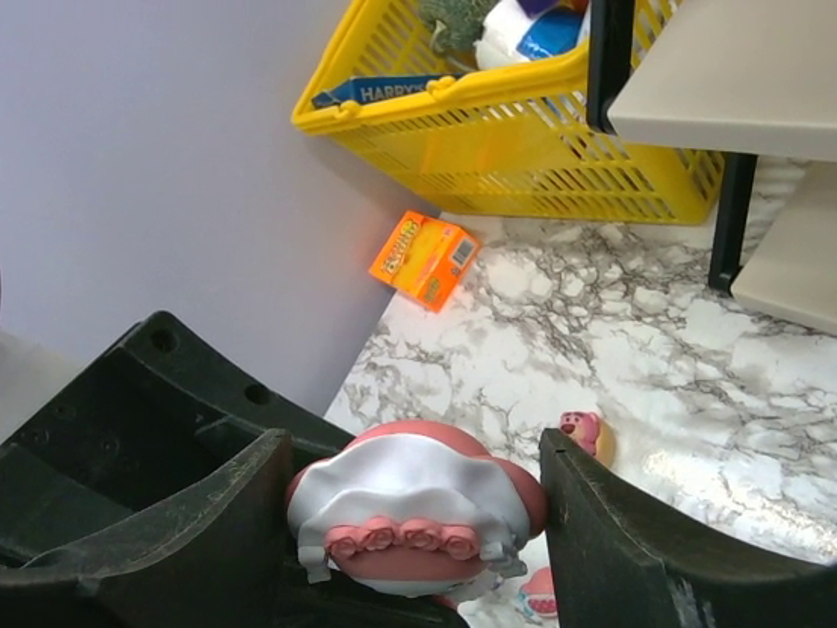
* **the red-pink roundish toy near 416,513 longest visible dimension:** 5.5 cm
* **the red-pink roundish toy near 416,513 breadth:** 3.8 cm
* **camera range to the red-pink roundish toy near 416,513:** 11.6 cm
